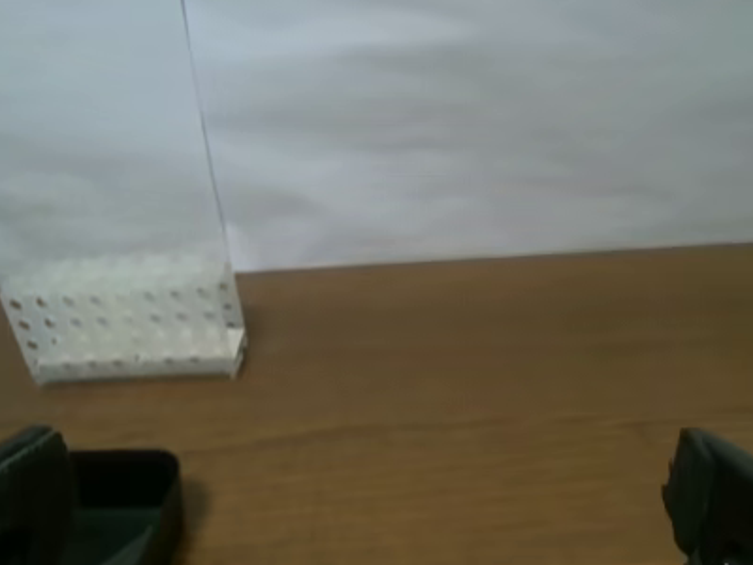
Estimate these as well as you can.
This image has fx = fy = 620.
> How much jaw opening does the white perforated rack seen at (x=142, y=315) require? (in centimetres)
about 10.1 cm
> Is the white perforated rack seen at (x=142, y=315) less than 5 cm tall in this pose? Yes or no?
no
